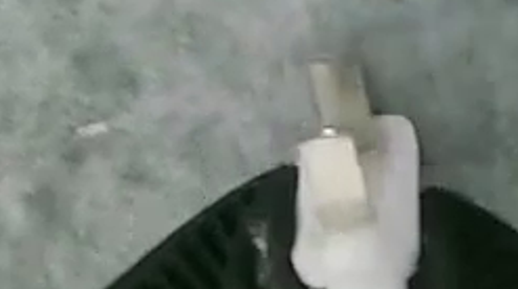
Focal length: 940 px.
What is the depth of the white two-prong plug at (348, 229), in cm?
10.9
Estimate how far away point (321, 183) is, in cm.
10.8
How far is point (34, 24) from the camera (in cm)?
11.6
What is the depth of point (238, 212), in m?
0.114
